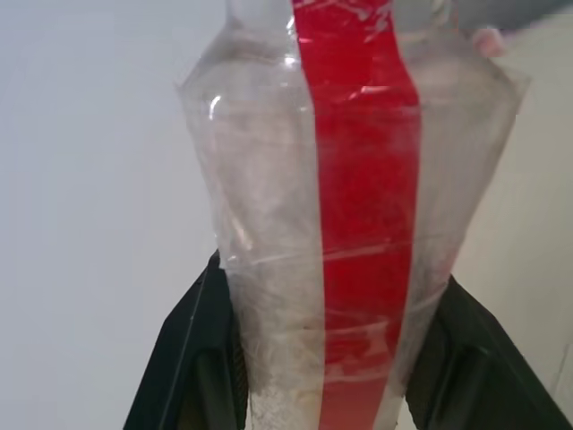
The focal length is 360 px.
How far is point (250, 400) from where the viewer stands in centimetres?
7.4

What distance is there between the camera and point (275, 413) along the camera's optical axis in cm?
7.4

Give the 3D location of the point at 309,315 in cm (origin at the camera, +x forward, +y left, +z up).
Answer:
(6.5, -0.4, -1.8)

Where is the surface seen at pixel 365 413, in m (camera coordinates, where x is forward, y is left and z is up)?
(0.073, -0.016, -0.041)

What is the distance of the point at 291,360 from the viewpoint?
0.222 feet

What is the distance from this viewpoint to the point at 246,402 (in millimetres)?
72

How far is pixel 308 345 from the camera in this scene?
0.217 feet

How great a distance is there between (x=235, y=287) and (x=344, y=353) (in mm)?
24

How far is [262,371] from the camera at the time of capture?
0.230 feet

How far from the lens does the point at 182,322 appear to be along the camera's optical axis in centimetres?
6.3

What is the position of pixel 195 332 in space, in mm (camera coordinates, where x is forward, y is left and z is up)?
(61, 16, -20)

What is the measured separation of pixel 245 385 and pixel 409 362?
0.107ft

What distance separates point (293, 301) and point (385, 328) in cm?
1.8

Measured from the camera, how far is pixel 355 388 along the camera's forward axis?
2.73 inches

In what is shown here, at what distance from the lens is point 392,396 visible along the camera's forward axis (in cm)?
7.2

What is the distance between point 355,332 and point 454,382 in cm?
1.9
